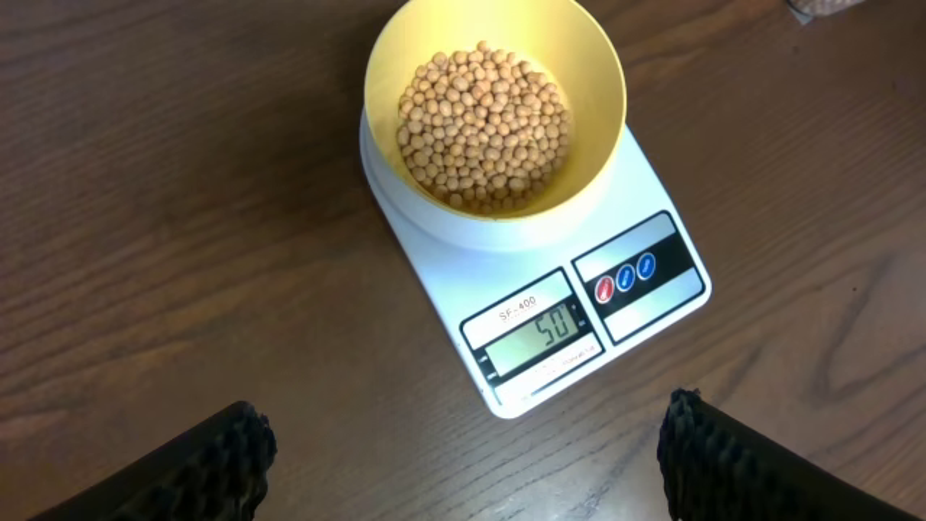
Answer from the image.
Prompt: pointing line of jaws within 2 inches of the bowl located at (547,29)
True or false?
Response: false

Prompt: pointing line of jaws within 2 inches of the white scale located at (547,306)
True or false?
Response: false

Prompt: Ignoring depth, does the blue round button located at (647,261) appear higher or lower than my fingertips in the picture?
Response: higher

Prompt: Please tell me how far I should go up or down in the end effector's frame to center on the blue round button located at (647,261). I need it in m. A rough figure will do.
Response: down: 0.05 metres

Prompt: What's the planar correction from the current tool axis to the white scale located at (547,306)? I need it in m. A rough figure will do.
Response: right: 0.05 metres; down: 0.07 metres

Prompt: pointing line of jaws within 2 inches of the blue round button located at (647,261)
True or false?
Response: false

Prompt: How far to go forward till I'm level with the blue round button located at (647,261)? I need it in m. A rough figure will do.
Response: approx. 0.17 metres

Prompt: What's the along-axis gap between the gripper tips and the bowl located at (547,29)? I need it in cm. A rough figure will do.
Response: approx. 19 centimetres

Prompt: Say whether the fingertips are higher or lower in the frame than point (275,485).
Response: higher

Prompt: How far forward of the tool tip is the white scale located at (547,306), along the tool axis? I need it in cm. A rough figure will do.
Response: approx. 15 centimetres

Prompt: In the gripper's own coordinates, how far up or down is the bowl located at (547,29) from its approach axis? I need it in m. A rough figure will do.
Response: up: 0.07 metres

